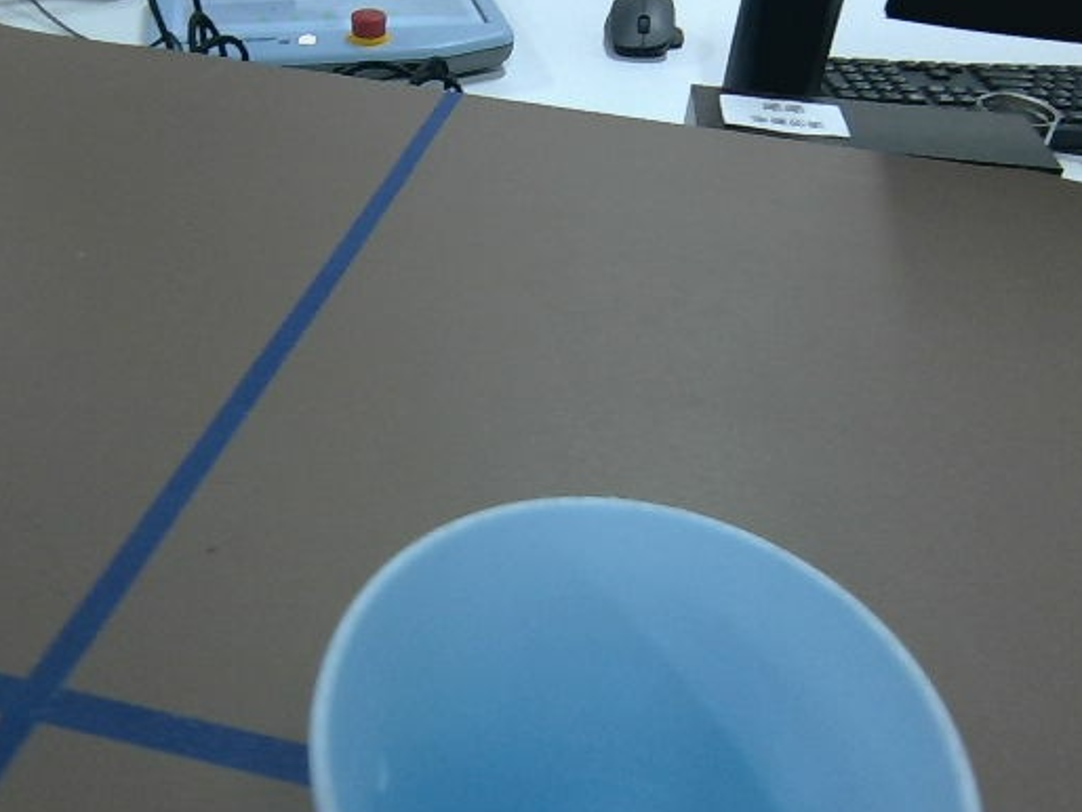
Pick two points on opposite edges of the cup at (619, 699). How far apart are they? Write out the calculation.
Real size ≈ 9.0 cm
Endpoints: (312, 699), (939, 699)
Apparent size = 939 - 312 = 627 px
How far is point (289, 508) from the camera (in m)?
0.302
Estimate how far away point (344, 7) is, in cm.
85.2
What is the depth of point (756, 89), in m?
0.706
